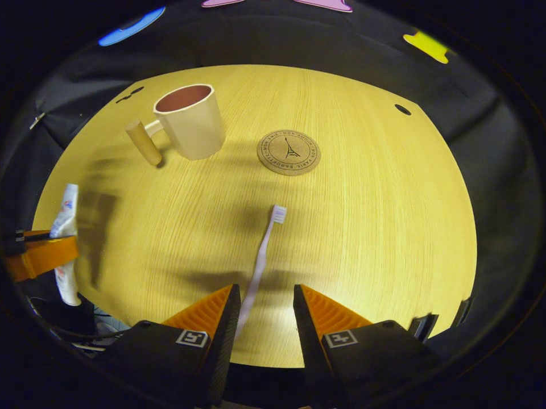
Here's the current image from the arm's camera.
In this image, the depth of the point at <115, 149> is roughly 26 centimetres.
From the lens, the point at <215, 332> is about 7 centimetres away.
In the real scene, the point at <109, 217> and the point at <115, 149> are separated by 19 centimetres, point to point.
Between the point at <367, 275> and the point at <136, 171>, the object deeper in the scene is the point at <136, 171>.
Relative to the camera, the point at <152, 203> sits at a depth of 21 centimetres.
